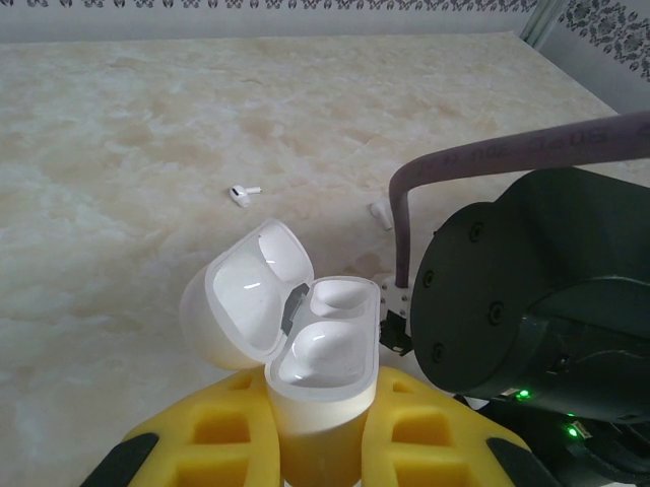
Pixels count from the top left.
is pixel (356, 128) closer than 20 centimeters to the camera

No.

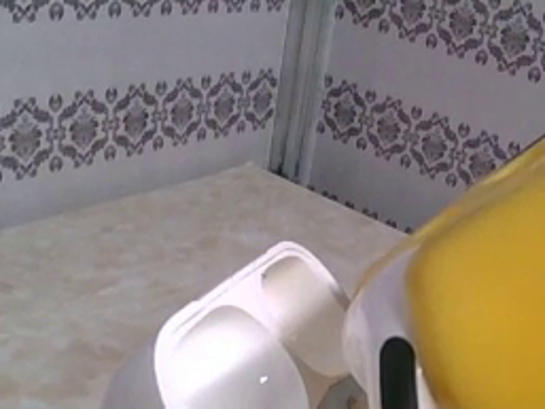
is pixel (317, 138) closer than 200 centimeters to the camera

Yes.

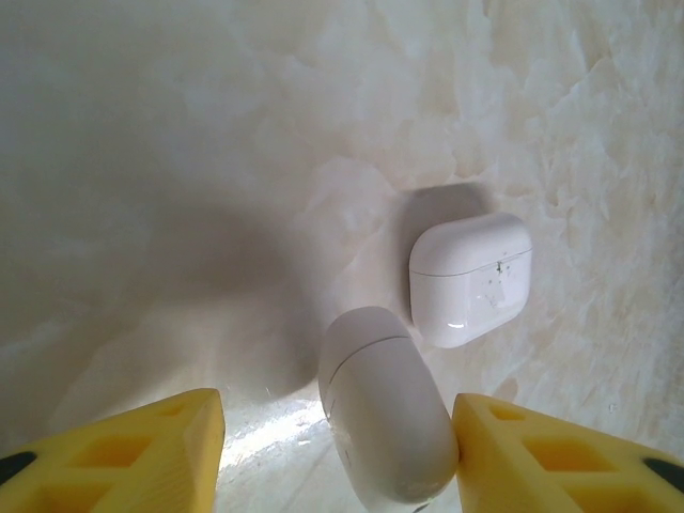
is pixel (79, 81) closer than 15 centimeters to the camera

Yes.

